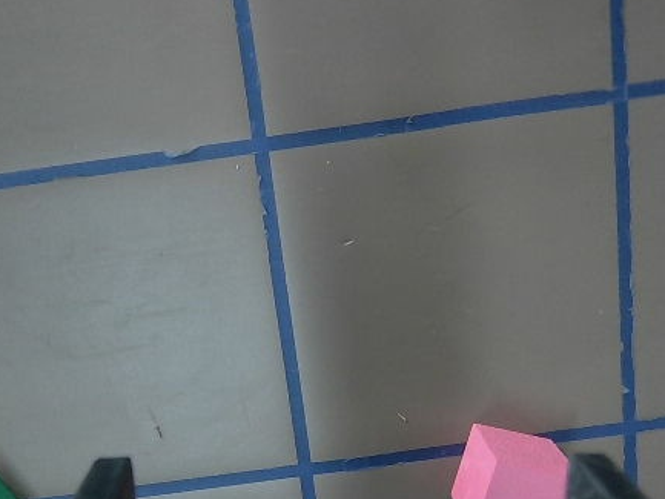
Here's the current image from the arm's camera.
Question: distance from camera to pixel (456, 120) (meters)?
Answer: About 0.480 meters

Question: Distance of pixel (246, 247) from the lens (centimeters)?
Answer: About 48.6 centimeters

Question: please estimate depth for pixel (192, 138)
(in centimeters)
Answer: About 47.2 centimeters

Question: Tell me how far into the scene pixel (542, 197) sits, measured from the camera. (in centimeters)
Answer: About 49.1 centimeters

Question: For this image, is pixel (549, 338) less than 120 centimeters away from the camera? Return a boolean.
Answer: True

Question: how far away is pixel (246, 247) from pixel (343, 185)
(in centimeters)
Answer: About 7.8 centimeters

